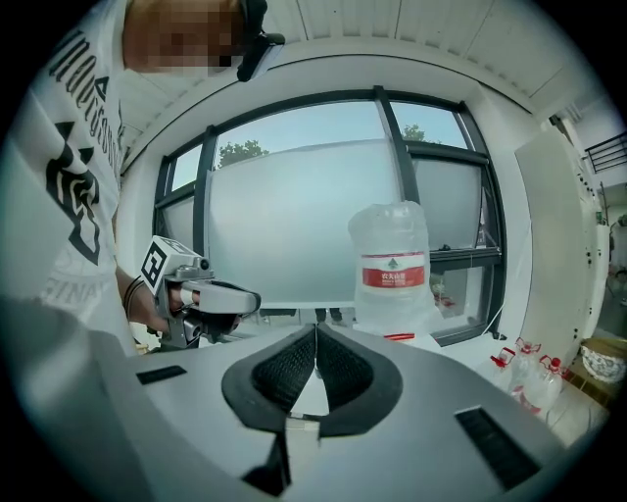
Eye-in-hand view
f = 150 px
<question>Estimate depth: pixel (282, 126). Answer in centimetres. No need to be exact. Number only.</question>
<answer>106</answer>
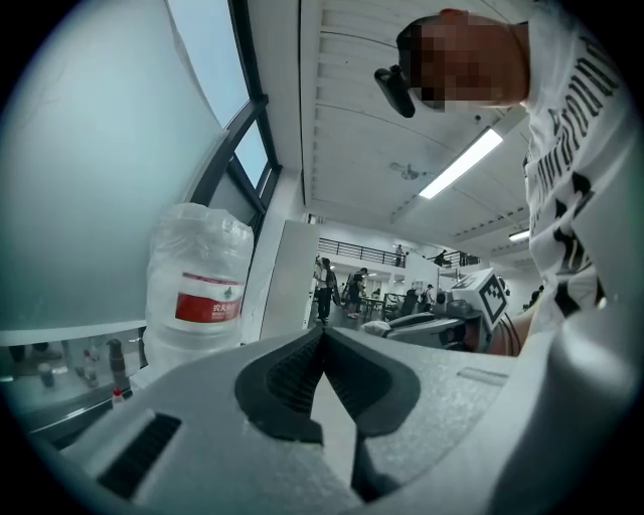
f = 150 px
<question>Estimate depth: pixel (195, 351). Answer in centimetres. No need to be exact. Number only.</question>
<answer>25</answer>
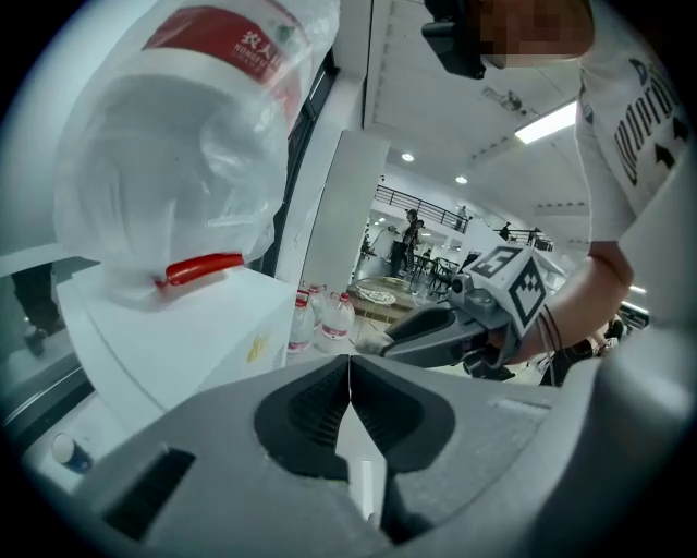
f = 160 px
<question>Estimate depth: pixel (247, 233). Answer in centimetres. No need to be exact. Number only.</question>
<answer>19</answer>
